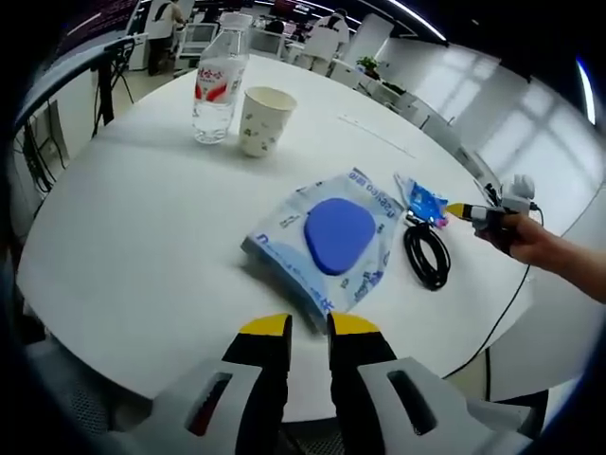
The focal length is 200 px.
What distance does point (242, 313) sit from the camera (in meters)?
0.145

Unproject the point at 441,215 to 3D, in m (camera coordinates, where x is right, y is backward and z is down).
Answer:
(0.290, -0.372, -0.024)

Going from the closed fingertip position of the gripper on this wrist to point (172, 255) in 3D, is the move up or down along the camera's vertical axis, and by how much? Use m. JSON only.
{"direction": "up", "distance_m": 0.025}

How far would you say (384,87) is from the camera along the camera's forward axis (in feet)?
8.348

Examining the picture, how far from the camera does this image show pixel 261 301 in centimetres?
15.6

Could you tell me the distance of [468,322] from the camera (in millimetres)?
242

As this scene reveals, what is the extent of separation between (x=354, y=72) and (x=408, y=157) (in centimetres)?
282.1

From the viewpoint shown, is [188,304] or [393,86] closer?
[188,304]

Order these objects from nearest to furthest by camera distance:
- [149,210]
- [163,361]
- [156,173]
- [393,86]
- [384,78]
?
1. [163,361]
2. [149,210]
3. [156,173]
4. [393,86]
5. [384,78]

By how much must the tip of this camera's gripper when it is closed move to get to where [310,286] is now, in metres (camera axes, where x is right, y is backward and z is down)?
(0.003, -0.039, 0.000)

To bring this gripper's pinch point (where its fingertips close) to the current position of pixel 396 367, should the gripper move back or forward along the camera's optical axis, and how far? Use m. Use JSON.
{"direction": "back", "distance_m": 0.072}

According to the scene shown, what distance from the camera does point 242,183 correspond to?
0.219 meters

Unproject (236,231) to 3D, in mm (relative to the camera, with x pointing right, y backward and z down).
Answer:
(-70, -183, 5)

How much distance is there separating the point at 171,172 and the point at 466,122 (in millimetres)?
3519

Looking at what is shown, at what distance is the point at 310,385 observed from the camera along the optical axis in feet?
0.420

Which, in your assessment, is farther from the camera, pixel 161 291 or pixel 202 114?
pixel 202 114

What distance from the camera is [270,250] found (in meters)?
0.154

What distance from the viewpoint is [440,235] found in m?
0.345

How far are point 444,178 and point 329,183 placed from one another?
59.3cm

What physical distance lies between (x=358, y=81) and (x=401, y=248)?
10.633 feet

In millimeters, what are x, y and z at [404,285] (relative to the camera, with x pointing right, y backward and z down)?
(122, -229, 76)

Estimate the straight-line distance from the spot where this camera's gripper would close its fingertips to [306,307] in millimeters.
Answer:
39

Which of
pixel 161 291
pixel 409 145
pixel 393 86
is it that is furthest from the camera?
pixel 393 86

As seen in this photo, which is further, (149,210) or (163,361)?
(149,210)

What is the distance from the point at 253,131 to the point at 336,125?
277mm

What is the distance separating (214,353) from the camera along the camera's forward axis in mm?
117

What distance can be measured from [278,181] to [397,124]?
2.501 ft
